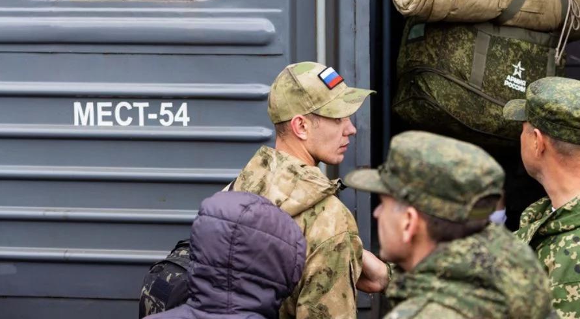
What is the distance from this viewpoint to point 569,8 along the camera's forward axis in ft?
10.4

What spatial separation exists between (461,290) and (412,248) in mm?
120

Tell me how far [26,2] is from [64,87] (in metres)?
0.29

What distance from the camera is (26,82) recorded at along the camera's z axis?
314cm

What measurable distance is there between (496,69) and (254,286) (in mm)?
1435

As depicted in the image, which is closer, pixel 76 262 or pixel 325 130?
pixel 325 130

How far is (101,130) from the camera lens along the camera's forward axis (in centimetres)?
310

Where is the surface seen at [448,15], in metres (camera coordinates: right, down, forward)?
(0.48, -0.43, 3.02)

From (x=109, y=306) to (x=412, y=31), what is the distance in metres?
1.31

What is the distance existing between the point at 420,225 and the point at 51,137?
176cm

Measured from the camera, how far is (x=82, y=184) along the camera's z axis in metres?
3.15

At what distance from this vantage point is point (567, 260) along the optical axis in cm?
230

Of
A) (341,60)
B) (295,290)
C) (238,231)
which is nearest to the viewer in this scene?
(238,231)

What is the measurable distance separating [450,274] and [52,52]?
73.5 inches

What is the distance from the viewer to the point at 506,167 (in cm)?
369

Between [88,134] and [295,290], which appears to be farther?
[88,134]

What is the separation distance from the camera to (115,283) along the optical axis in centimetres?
314

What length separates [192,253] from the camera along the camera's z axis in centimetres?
210

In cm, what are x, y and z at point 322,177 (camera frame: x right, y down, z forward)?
(8, 4, 248)

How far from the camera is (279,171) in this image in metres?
2.49

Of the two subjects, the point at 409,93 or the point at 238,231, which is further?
the point at 409,93

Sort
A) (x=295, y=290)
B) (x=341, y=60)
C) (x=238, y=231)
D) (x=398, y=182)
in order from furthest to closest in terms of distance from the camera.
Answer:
(x=341, y=60) > (x=295, y=290) > (x=238, y=231) > (x=398, y=182)

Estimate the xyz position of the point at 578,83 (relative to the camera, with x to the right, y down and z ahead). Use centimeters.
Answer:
(73, -19, 253)
